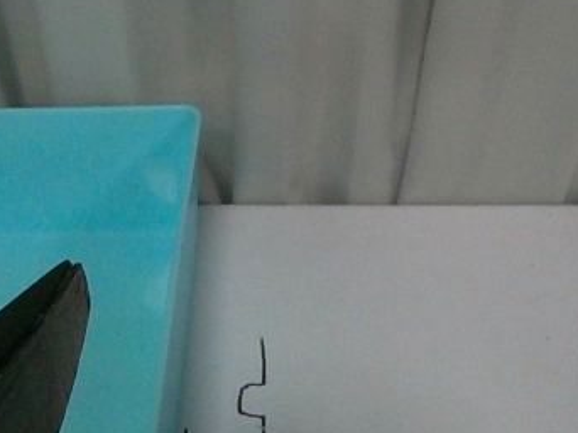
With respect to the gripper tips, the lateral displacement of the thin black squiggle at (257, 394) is 2.6 cm to the left.
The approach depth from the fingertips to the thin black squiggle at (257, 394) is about 17.8 cm.
